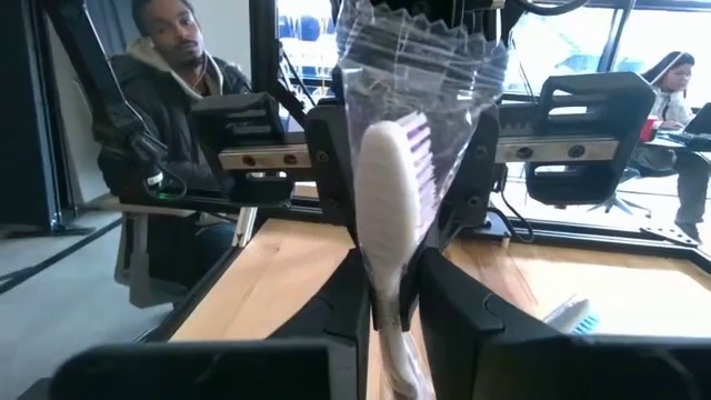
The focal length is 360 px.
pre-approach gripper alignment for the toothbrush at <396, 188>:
Left by 0.1 inches, up by 1.1 inches.
